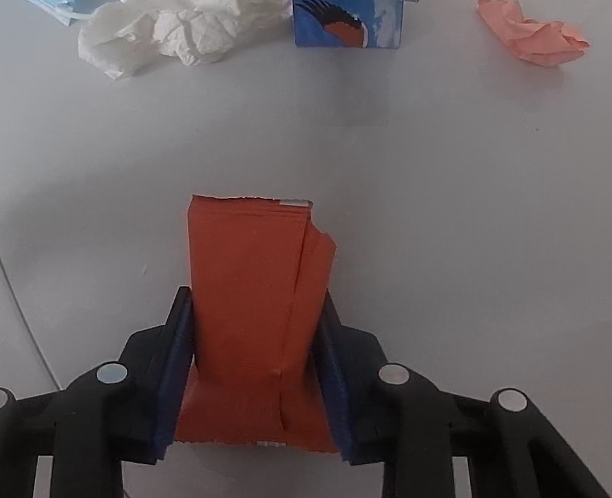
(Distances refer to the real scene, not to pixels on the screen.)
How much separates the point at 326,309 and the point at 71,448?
0.08 m

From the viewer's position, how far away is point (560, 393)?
0.401 feet

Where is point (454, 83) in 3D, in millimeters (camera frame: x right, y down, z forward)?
(68, -70, 159)

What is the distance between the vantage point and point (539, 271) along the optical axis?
0.445 feet

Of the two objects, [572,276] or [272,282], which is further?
[572,276]

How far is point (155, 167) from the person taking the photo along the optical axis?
0.15m

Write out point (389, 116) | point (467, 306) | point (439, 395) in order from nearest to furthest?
point (439, 395), point (467, 306), point (389, 116)

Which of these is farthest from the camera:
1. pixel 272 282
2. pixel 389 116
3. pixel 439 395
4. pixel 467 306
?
pixel 389 116

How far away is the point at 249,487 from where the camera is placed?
11.7cm

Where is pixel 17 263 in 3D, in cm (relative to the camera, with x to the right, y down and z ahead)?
(-12.2, 1.0, 14.0)

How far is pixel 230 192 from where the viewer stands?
147 millimetres

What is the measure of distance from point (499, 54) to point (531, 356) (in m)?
0.14

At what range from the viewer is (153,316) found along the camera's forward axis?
0.13 meters

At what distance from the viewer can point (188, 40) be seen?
5.78 inches

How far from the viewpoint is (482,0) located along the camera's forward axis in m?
0.17

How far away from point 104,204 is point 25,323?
0.202ft

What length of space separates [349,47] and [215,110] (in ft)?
0.22

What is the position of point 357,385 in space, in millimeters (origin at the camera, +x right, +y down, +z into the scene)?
(12, 30, 85)

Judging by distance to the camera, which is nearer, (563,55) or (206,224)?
(206,224)

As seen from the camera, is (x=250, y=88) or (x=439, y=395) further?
(x=250, y=88)

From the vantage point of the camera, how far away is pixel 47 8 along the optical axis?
184 mm

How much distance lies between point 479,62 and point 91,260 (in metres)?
0.19

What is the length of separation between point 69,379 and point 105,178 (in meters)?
0.08
